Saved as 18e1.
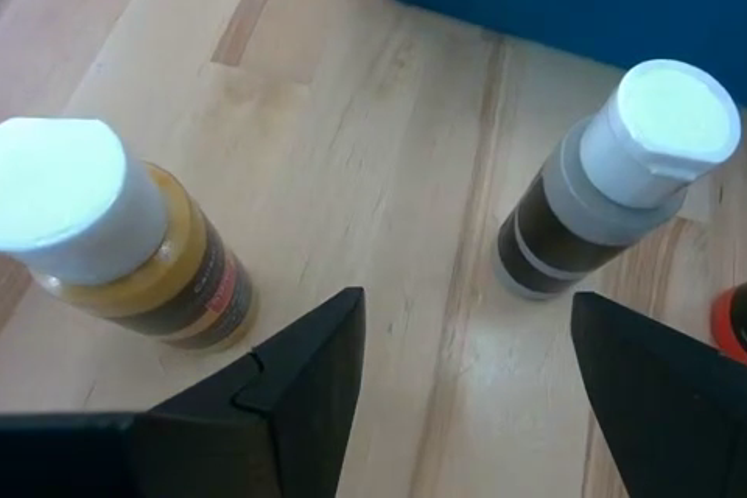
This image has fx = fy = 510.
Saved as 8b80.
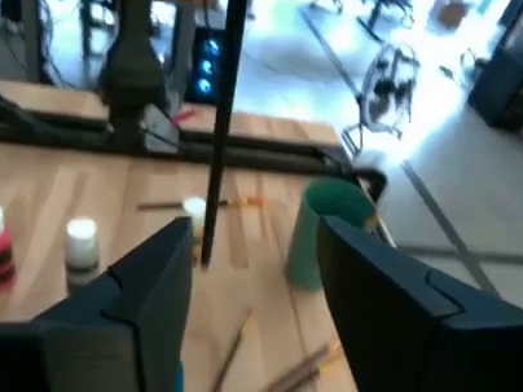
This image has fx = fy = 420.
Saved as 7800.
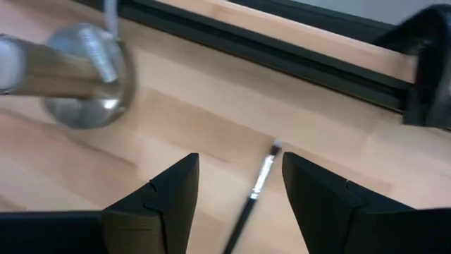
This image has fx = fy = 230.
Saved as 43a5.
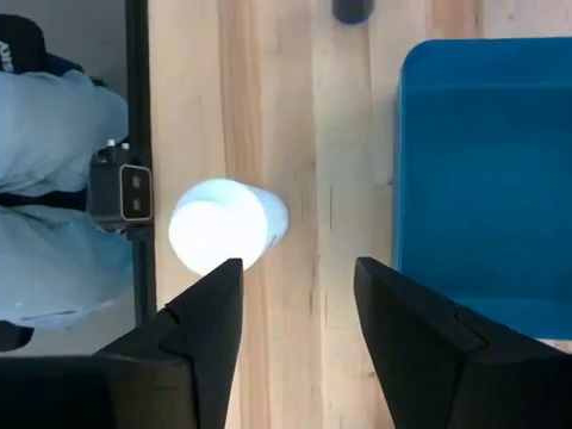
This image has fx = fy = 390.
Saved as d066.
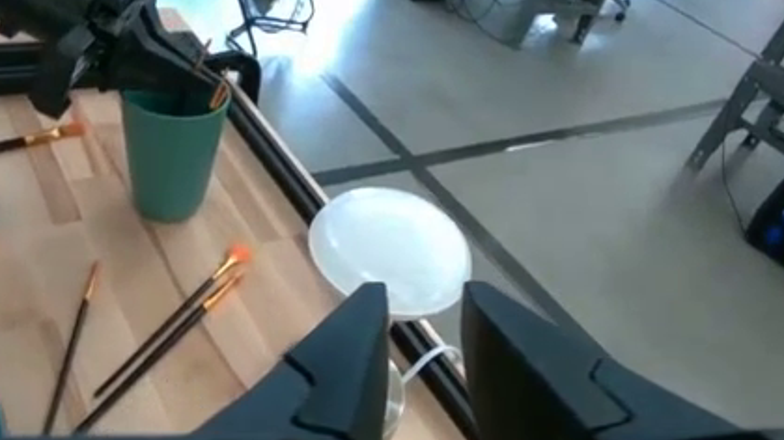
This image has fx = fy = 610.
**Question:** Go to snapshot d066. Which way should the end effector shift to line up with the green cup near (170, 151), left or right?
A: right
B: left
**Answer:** B: left

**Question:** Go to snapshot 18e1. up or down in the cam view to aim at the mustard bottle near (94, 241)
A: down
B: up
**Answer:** B: up

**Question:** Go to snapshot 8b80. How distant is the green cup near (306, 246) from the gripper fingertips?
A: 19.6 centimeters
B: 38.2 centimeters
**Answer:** B: 38.2 centimeters

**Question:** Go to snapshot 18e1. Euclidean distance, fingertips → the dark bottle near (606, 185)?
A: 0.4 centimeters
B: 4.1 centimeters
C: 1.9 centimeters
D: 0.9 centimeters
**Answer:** B: 4.1 centimeters

